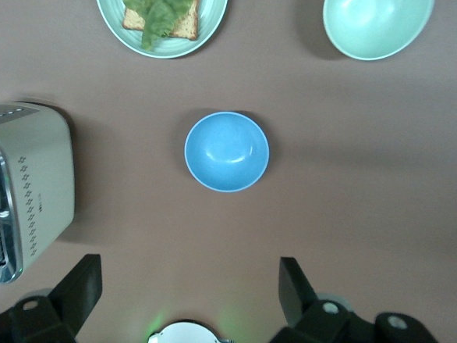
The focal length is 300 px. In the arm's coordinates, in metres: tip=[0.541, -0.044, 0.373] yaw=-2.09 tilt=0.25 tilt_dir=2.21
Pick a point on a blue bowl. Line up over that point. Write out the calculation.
Blue bowl: pixel (227, 151)
Spot straight below the gripper: (224, 128)
Gap right in the picture ~ 0.004 m
Gap up in the picture ~ -0.041 m
Picture right, in the arm's axes = (cos(yaw), sin(yaw)) = (cos(-2.09), sin(-2.09)) = (-0.496, -0.868)
Picture up, in the arm's axes = (-sin(yaw), cos(yaw)) = (0.868, -0.496)
Move = gap right * picture right + gap up * picture up = 0.004 * (-0.496, -0.868) + (-0.041) * (0.868, -0.496) = (-0.038, 0.017) m
Goal = tip + move = (0.541, -0.044) + (-0.038, 0.017) = (0.503, -0.027) m
Length of the move = sqrt((-0.038)**2 + 0.017**2) = 0.042 m
Lined up before the move (within 0.02 m)? 0.042 >= 0.02, so no
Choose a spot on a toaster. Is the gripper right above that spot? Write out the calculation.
Toaster: pixel (15, 165)
Spot straight below the gripper: (224, 128)
Gap right in the picture ~ -0.276 m
Gap up in the picture ~ -0.018 m
Picture right, in the arm's axes = (cos(yaw), sin(yaw)) = (cos(-2.09), sin(-2.09)) = (-0.496, -0.868)
Picture up, in the arm's axes = (-sin(yaw), cos(yaw)) = (0.868, -0.496)
Move = gap right * picture right + gap up * picture up = -0.276 * (-0.496, -0.868) + (-0.018) * (0.868, -0.496) = (0.121, 0.248) m
Goal = tip + move = (0.541, -0.044) + (0.121, 0.248) = (0.662, 0.204) m
Length of the move = sqrt(0.121**2 + 0.248**2) = 0.276 m
Lined up (within 0.02 m)? 0.276 >= 0.02, so no
